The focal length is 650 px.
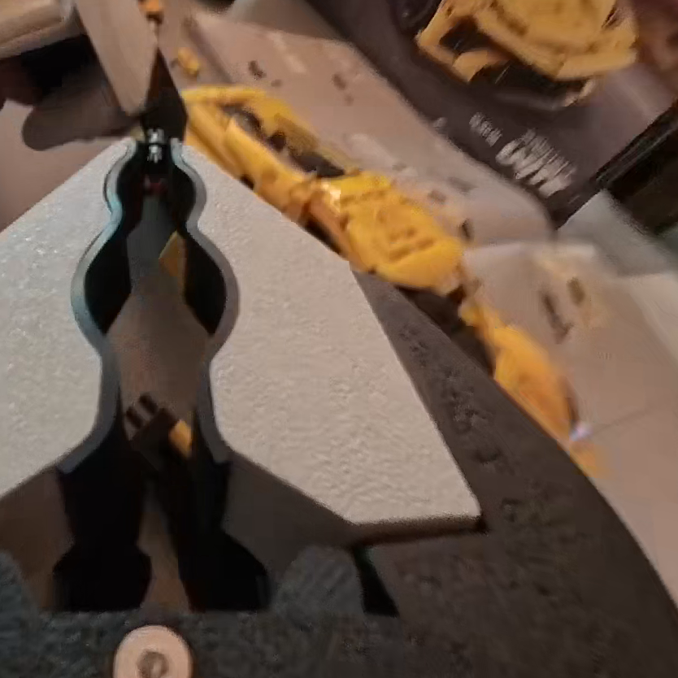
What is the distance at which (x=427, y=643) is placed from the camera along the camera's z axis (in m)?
0.060

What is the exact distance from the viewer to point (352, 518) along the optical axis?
0.070m

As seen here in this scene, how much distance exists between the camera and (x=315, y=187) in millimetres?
284

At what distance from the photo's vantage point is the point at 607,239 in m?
0.630

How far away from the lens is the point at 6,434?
68mm

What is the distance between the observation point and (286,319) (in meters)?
0.090

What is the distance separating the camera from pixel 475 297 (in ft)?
1.080

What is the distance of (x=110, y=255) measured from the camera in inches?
3.73
